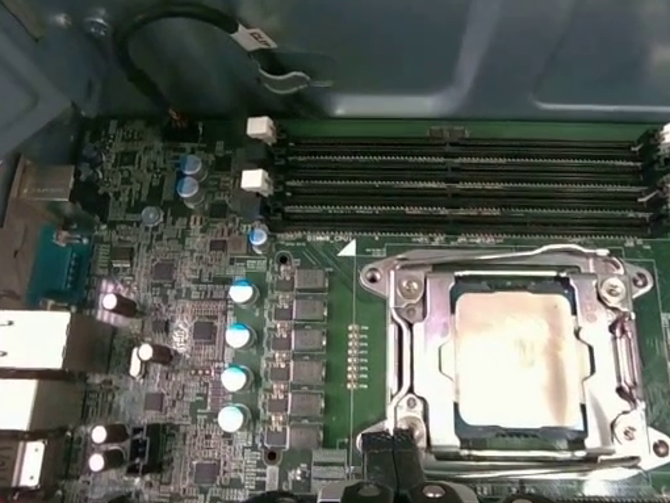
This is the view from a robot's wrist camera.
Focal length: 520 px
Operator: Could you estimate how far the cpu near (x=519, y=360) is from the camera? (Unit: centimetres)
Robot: 16.6
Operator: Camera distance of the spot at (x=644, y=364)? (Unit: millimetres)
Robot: 171
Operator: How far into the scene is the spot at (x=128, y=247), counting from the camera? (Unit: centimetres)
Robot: 19.1
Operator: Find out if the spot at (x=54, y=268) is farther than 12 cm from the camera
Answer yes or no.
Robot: yes
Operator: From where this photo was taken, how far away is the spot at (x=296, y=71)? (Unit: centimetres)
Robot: 18.1
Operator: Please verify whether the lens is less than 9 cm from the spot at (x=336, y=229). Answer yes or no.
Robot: no
